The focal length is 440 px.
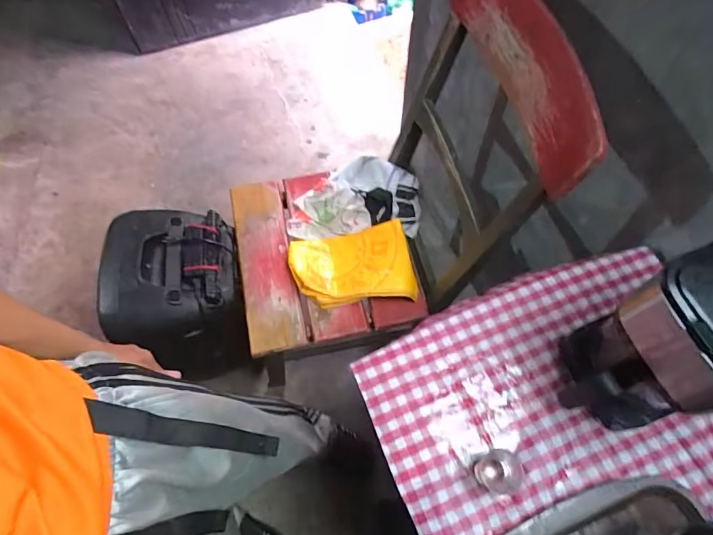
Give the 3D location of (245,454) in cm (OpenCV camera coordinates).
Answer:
(-14.1, 23.6, 55.7)

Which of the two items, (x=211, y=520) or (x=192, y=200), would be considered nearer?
(x=211, y=520)

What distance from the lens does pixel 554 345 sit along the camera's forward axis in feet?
1.95

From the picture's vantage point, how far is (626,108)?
0.62 meters

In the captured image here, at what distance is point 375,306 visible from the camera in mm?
897

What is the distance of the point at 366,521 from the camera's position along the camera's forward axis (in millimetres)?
1112

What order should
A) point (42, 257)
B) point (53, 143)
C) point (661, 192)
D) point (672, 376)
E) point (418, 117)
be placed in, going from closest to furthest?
point (672, 376) < point (661, 192) < point (418, 117) < point (42, 257) < point (53, 143)

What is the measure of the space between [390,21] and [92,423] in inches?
80.48

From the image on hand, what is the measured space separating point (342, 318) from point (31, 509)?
0.63 m

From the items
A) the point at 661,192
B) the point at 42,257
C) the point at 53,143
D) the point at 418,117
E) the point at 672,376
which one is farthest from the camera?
the point at 53,143

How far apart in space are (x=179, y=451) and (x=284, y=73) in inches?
63.63

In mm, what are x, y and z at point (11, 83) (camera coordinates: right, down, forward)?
(-1260, -671, 1607)

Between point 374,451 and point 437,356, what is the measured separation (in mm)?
618

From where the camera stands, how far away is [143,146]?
156.3cm

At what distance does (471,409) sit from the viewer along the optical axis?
0.57m

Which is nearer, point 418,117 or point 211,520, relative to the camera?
point 211,520

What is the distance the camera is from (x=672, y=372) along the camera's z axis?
19.65 inches

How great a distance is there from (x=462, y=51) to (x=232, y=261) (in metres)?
0.65

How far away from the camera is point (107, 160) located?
1549 millimetres

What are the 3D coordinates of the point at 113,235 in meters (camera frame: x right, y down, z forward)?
(-0.502, -0.066, 0.909)

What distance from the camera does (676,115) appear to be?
0.57 metres

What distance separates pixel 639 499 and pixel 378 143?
1.26 meters

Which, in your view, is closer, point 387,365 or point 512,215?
point 387,365
